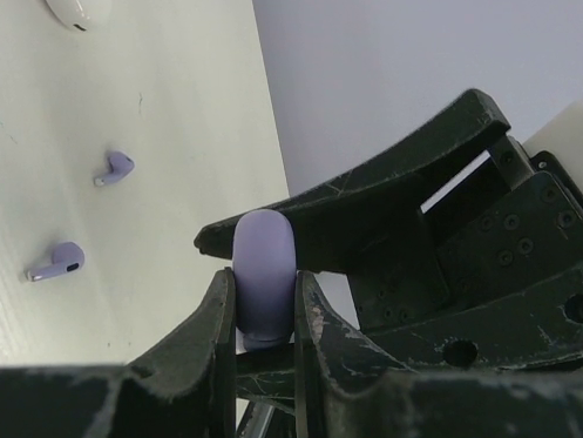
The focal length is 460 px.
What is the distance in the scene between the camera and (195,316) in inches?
4.03

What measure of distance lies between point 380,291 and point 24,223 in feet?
0.562

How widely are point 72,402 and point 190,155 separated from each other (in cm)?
38.2

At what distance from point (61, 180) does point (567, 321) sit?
0.238 metres

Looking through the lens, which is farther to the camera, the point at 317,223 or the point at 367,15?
the point at 367,15

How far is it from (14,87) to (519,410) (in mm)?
253

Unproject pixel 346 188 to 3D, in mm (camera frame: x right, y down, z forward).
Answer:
(20, -11, 171)

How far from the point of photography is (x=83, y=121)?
0.877 feet

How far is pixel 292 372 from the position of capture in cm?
13.8

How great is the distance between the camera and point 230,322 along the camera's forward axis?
0.100 meters

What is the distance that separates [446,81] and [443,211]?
21.80 inches

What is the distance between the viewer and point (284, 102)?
0.741 m

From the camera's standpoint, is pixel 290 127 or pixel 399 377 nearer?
pixel 399 377

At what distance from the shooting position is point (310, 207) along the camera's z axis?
169 mm

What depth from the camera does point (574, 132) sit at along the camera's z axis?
16.0 cm

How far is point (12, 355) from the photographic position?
202 mm

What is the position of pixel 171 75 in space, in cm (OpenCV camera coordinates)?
(-10.1, -12.1, 38.2)

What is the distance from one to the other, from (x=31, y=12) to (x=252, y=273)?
203 millimetres

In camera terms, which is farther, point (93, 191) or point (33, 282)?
point (93, 191)

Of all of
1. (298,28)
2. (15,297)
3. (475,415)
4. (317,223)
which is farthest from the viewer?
(298,28)

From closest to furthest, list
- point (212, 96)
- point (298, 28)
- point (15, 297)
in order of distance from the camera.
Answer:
point (15, 297) < point (212, 96) < point (298, 28)

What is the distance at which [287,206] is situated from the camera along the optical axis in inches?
6.74

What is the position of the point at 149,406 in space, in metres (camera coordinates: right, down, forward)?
(-0.012, 0.016, 0.039)
